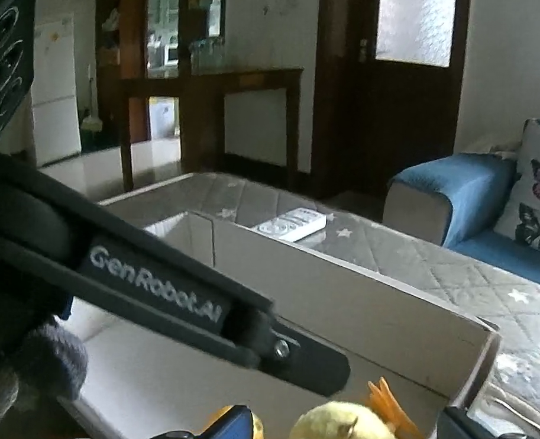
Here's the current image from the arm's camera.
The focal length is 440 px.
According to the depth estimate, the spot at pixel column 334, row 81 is 242 centimetres from the camera.
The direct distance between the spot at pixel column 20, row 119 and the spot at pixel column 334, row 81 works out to 315 centimetres.
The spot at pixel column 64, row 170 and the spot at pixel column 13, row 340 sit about 408 centimetres from each other.
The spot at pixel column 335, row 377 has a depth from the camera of 14 centimetres.
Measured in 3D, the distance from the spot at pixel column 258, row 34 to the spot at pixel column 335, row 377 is 274 centimetres.
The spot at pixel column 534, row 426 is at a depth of 24 centimetres.
